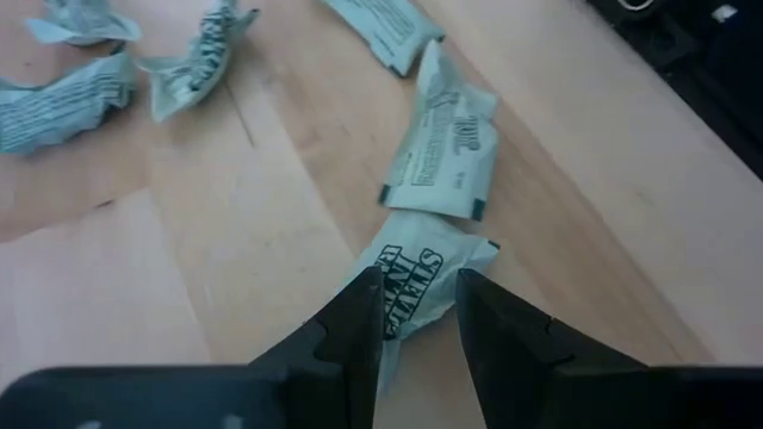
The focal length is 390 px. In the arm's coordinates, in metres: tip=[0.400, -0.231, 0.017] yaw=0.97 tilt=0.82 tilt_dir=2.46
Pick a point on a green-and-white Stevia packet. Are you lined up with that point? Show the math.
Green-and-white Stevia packet: pixel (420, 249)
Where the gripper would land if it went straight down: (420, 285)
Offset right in the image ≈ 0.000 m
Offset up in the image ≈ 0.009 m
Image right, in the arm's axes = (cos(yaw), sin(yaw)) = (cos(0.97), sin(0.97)) = (0.565, 0.825)
Image up, in the arm's axes = (-sin(yaw), cos(yaw)) = (-0.825, 0.565)
Move = offset right × image right + offset up × image up = 0.000 × (0.565, 0.825) + 0.009 × (-0.825, 0.565) = (-0.007, 0.005) m
New position = tip + move = (0.400, -0.231) + (-0.007, 0.005) = (0.393, -0.226) m
Length of the move = √((-0.007)² + 0.005²) = 0.009 m
Lined up (within 0.02 m)? 0.009 < 0.02, so yes
